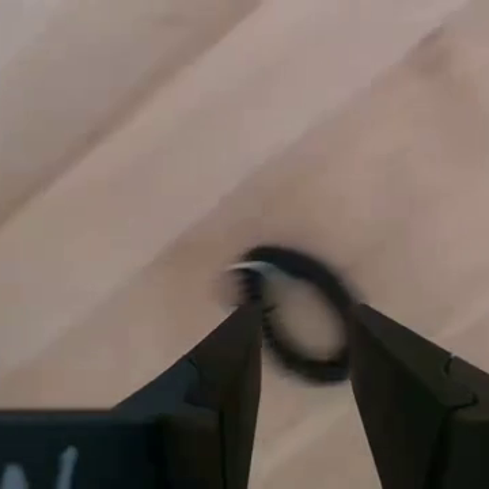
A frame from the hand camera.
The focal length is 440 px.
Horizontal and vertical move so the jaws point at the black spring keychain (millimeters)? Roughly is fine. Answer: Go 11 millimetres right and 48 millimetres down.
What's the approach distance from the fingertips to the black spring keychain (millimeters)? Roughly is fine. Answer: I'd say 48 millimetres.
